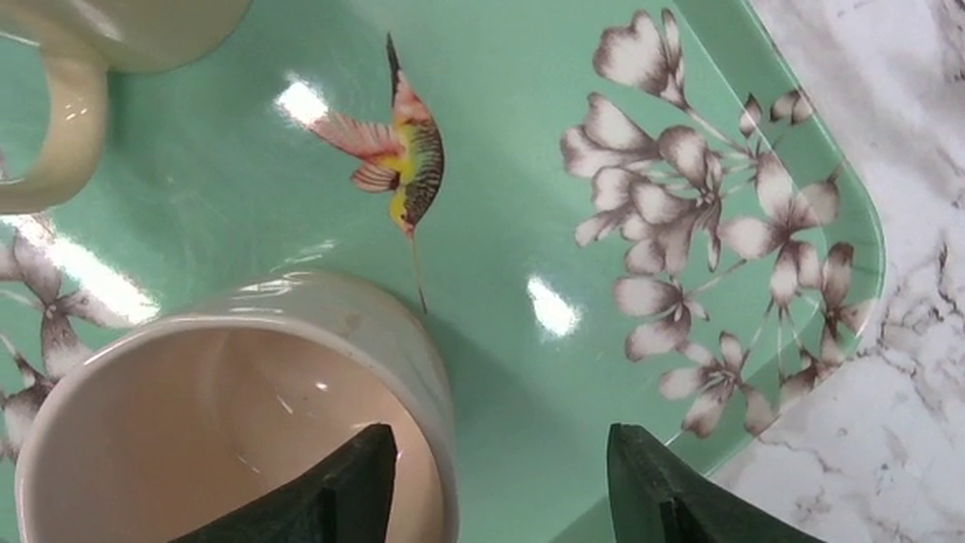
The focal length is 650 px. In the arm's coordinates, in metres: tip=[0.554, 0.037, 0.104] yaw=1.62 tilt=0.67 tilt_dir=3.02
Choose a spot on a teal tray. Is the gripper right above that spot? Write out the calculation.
Teal tray: pixel (650, 248)
Going straight down, the gripper lands at: (477, 359)
Offset right in the picture ~ 0.060 m
Offset up in the picture ~ 0.037 m
Picture right, in the arm's axes = (cos(yaw), sin(yaw)) = (cos(1.62), sin(1.62)) = (-0.049, 0.999)
Picture up, in the arm's axes = (-sin(yaw), cos(yaw)) = (-0.999, -0.049)
Move = offset right * picture right + offset up * picture up = 0.060 * (-0.049, 0.999) + 0.037 * (-0.999, -0.049) = (-0.040, 0.058) m
Target = tip + move = (0.554, 0.037) + (-0.040, 0.058) = (0.514, 0.095) m
Distance to move = sqrt((-0.040)**2 + 0.058**2) = 0.070 m
Lined up (within 0.02 m)? 0.070 >= 0.02, so no
